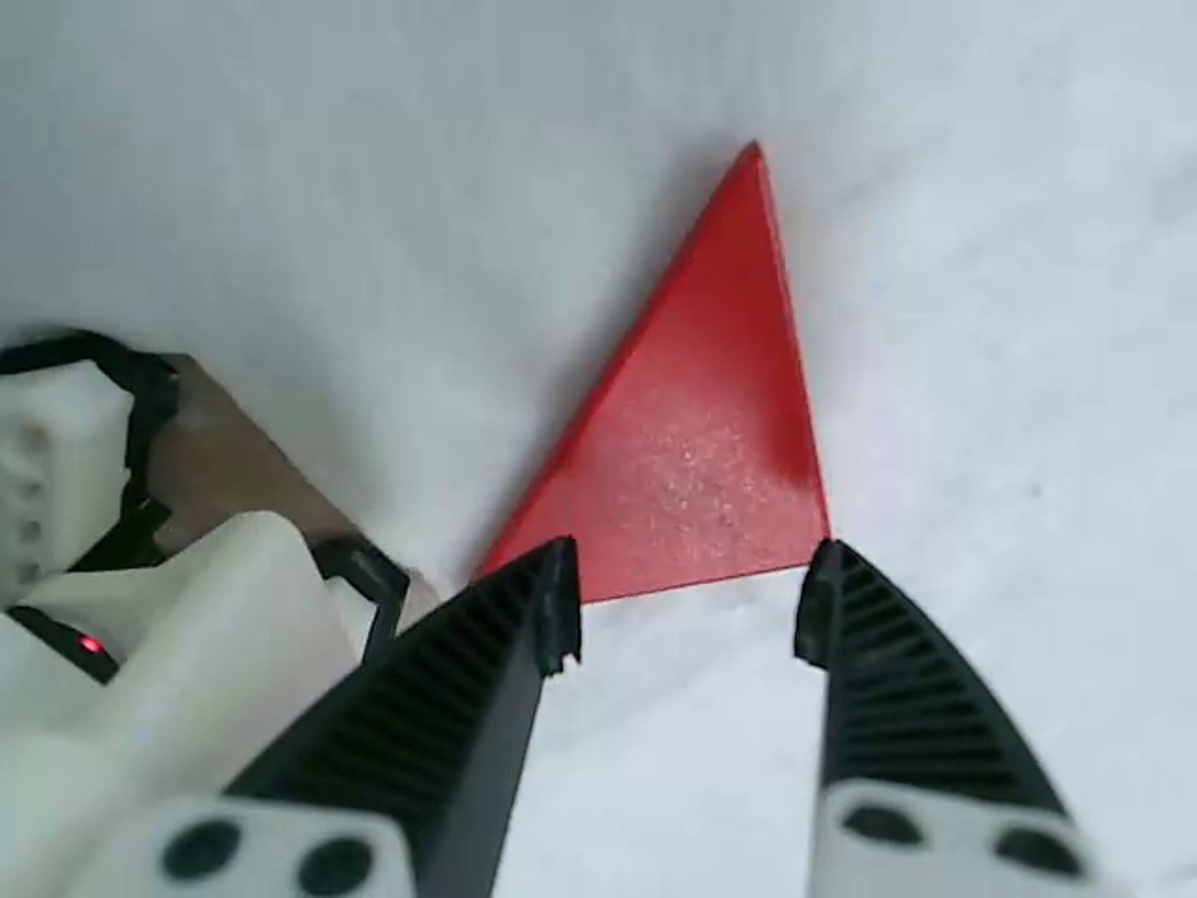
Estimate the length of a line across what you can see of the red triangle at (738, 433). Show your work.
Actual size ≈ 4.0 cm
Endpoints: (616, 356), (820, 485)
Size in the image = √((820 - 616)² + (485 - 356)²) = 241 px
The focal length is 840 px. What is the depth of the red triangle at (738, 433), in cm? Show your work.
Distance = focal length × actual size / size in the image = 840 × 4.0 / 241 = 13.9 cm
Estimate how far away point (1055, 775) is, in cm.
17.1
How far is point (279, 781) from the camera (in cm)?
8.4
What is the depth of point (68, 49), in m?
0.120
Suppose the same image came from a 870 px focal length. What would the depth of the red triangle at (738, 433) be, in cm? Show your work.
Distance = focal length × actual size / size in the image = 870 × 4.0 / 241 = 14.4 cm
